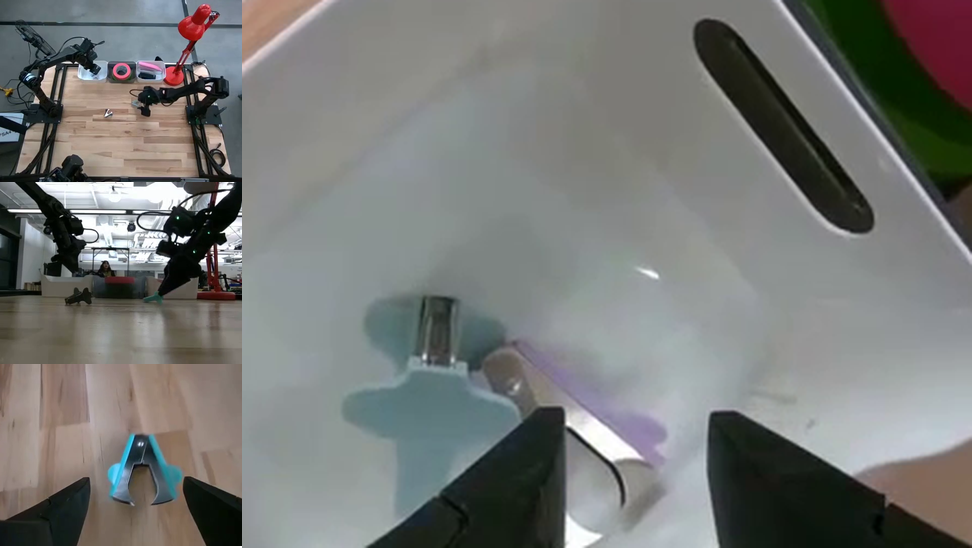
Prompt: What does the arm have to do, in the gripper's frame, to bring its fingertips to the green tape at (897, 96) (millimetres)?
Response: Right 71 mm, up 51 mm, forward 92 mm.

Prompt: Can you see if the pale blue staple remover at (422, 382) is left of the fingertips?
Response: Yes.

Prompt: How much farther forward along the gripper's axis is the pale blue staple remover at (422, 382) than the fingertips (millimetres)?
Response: 40 mm.

